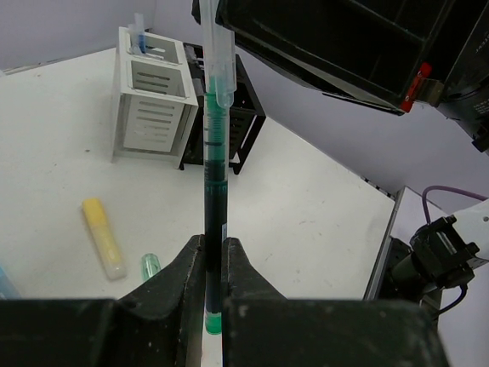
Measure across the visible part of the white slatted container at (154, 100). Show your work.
Real size ≈ 20.8 cm
Opposite edges: (149, 157), (161, 36)
Size in the image = √((161 − 149)² + (157 − 36)²) = 122 px
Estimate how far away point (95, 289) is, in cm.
39.2
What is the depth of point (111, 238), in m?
0.426
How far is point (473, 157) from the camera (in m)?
0.661
